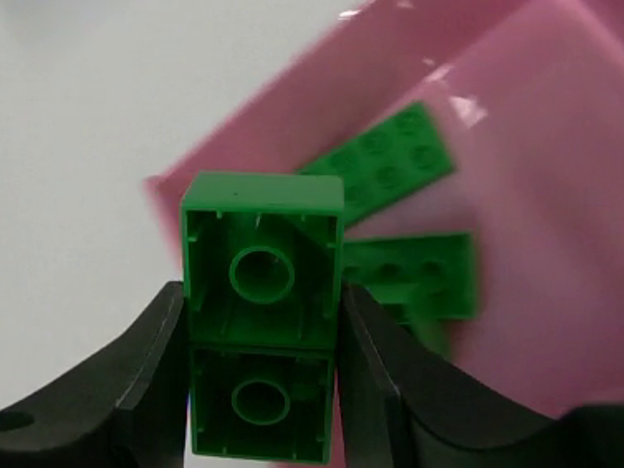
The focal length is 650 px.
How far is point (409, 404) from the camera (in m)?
0.079
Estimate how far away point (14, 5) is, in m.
0.427
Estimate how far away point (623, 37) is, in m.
0.226
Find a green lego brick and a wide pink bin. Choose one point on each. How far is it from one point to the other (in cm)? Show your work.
Green lego brick: pixel (391, 161), depth: about 26.2 cm
Wide pink bin: pixel (623, 186), depth: about 22.7 cm
Gap across the image: about 7.6 cm
Depth gap = 26.2 - 22.7 = 3.5 cm
Straight-line distance = sqrt(gap across the image^2 + depth gap^2) = sqrt(7.6^2 + 3.5^2) = 8.4 cm
